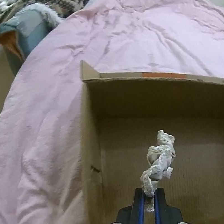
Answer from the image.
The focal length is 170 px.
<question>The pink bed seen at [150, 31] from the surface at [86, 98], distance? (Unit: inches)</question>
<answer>28.8 in</answer>
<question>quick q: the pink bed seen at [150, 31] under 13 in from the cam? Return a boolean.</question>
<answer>false</answer>
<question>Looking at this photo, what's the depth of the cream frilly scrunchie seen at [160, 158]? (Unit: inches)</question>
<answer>4.3 in</answer>
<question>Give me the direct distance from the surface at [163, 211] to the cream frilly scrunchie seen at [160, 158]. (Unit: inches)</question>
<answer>1.5 in</answer>
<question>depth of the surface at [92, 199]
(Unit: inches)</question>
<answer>6.0 in</answer>
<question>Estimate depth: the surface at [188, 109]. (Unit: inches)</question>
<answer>9.2 in</answer>
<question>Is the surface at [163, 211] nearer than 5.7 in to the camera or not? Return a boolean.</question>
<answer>true</answer>
